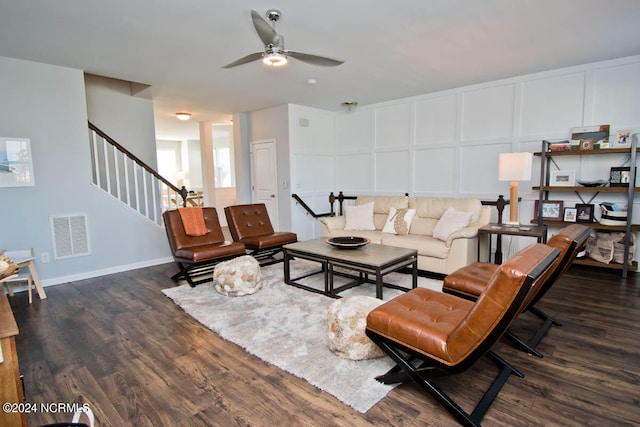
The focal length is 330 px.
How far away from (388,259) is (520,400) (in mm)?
1524

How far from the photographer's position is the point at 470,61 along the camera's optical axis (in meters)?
3.98

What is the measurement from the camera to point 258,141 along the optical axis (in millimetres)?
6684

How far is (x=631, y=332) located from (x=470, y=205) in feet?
6.80

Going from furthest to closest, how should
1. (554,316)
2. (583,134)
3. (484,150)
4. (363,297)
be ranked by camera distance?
1. (484,150)
2. (583,134)
3. (554,316)
4. (363,297)

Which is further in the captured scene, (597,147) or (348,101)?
(348,101)

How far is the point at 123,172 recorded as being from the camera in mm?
5621

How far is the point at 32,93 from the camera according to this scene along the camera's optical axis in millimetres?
3877

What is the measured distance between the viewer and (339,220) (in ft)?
16.9

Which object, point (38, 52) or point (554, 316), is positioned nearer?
point (554, 316)

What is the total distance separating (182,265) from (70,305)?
1151 millimetres

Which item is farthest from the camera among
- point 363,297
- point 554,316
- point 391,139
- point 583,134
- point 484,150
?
point 391,139

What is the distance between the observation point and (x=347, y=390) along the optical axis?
1.94 meters

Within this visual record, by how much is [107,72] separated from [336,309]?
4136 mm

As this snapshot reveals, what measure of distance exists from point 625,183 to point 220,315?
15.8 ft

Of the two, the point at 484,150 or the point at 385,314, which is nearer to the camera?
the point at 385,314

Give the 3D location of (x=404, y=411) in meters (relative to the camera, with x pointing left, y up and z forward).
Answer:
(-0.45, -1.06, 1.79)

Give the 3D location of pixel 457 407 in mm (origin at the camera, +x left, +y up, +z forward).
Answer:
(-695, -981, 1682)

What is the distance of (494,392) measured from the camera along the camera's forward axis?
6.03ft

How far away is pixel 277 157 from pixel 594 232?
4997mm

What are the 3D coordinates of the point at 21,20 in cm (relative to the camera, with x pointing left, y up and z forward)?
(252, 163, 281)

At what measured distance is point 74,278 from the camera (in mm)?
4223

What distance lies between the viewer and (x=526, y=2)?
263cm
